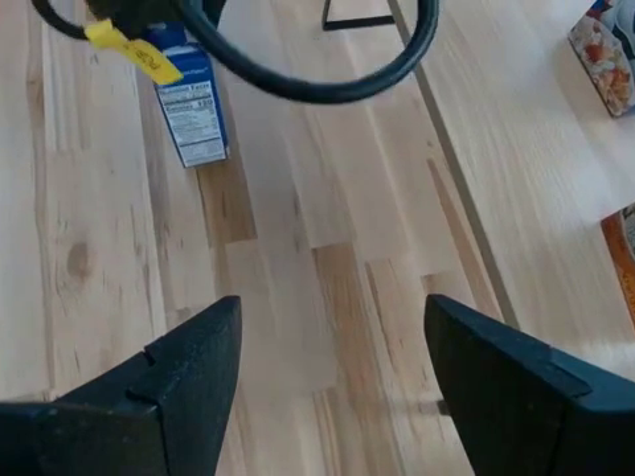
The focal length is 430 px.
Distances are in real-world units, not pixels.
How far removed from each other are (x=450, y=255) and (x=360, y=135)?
0.147m

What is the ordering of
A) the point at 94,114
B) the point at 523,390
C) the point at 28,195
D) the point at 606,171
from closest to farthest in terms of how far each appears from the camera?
1. the point at 523,390
2. the point at 606,171
3. the point at 28,195
4. the point at 94,114

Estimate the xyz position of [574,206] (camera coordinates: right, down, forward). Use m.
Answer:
(0.152, -0.018, 0.261)

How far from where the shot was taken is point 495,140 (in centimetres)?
27.0

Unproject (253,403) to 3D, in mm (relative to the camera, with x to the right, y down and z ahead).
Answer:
(-51, 131, 337)

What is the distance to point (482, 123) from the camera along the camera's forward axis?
0.273 m

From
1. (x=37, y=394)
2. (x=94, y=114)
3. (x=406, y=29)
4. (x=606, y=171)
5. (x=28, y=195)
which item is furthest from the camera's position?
(x=94, y=114)

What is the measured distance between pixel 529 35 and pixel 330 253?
8.77 inches

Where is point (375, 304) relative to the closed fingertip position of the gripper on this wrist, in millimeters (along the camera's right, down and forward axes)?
(44, 39, 267)

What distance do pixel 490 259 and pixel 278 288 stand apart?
183 mm

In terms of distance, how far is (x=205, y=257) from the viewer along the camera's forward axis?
0.371 m

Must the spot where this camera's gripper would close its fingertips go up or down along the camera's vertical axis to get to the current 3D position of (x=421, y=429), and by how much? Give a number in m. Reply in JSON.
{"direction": "down", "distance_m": 0.135}

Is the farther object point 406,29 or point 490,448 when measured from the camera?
point 406,29

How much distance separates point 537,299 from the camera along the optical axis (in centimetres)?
23.8

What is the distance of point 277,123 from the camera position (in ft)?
1.396

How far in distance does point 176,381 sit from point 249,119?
38.8cm

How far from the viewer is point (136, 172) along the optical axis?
38.9 cm

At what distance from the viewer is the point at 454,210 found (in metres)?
0.419

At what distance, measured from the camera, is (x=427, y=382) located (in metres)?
0.361

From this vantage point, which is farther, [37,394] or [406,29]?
[37,394]

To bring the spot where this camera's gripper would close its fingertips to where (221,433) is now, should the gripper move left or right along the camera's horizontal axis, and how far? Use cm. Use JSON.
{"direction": "left", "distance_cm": 2.5}

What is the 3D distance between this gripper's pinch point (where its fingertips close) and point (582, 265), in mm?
200

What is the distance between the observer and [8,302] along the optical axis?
1.103ft

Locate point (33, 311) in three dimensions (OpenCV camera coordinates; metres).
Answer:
(-0.231, 0.060, 0.337)

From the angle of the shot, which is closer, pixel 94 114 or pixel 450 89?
pixel 450 89

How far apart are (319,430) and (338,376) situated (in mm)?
44

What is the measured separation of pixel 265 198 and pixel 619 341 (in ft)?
0.921
